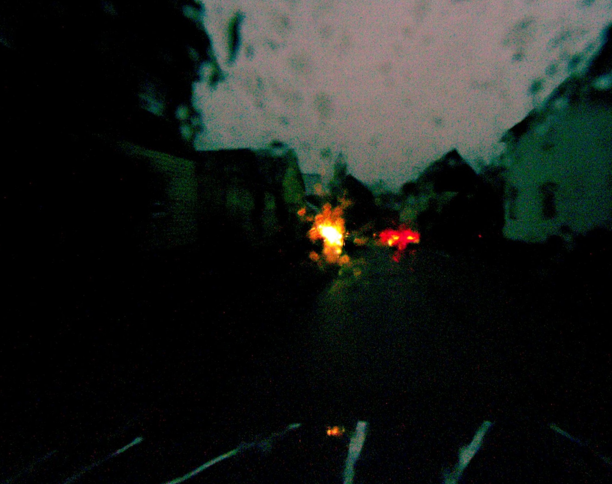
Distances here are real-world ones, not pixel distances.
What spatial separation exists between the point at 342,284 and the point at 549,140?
936 centimetres

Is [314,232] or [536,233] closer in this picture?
[536,233]

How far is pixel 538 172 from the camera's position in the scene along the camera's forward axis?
13.2 metres

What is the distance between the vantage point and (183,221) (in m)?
12.2

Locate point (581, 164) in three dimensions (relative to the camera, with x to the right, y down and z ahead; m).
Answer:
(8.79, -2.48, 10.66)

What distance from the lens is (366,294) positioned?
10021mm

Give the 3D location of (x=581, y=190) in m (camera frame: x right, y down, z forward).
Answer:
(8.83, -1.65, 10.70)

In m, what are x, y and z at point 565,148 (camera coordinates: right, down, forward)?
(8.59, -3.08, 11.11)

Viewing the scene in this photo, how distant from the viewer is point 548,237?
12.4 meters

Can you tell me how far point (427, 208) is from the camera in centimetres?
3967

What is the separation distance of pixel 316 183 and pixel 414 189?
13.7 meters

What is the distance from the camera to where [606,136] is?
1024 centimetres

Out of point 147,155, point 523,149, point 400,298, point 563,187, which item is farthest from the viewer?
point 523,149

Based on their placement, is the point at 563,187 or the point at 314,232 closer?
the point at 563,187

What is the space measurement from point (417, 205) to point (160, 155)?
33871mm

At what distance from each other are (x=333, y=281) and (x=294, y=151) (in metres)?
22.5

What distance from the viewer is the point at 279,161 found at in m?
32.0

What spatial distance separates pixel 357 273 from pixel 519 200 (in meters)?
7.90

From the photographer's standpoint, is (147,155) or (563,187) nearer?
(147,155)

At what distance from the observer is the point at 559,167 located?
1157cm

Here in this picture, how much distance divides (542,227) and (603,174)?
302 cm

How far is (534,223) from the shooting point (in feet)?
44.9

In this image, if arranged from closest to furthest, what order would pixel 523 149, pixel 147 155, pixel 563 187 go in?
pixel 147 155, pixel 563 187, pixel 523 149
